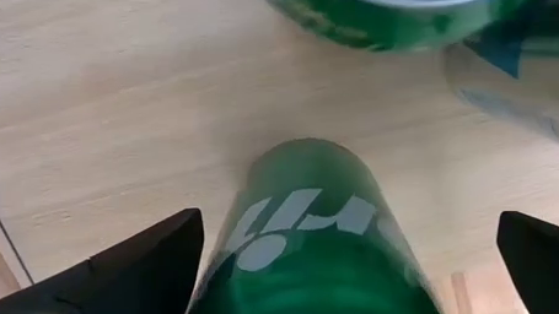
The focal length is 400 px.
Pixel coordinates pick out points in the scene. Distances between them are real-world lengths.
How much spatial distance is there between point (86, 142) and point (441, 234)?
17.5 cm

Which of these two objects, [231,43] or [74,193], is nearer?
[231,43]

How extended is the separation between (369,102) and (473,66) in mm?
50

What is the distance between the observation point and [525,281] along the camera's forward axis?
89mm

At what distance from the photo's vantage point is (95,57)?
17.9cm

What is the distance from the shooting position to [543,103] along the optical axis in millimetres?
101

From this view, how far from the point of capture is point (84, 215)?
199 millimetres

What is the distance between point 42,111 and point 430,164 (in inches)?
7.01

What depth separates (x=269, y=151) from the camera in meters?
0.181

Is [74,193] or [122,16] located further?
[74,193]

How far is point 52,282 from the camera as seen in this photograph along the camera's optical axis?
0.226ft

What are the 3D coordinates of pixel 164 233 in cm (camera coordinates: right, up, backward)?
(-2.4, -1.6, -8.8)

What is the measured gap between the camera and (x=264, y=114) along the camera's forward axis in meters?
0.181

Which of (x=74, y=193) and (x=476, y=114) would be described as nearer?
(x=476, y=114)

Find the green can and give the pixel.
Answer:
(310, 256)

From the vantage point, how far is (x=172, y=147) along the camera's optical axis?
0.616ft

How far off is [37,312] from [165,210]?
0.139m

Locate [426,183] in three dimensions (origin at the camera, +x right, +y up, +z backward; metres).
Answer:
(0.071, -0.013, -0.186)
